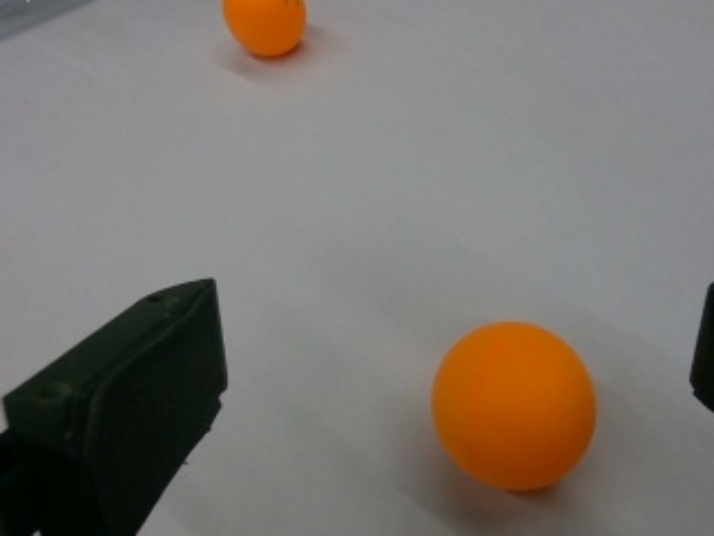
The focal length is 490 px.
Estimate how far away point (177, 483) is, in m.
0.13
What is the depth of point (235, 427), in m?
0.14
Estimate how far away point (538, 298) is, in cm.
16.1
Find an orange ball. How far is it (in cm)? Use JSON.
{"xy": [514, 391], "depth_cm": 10.6}
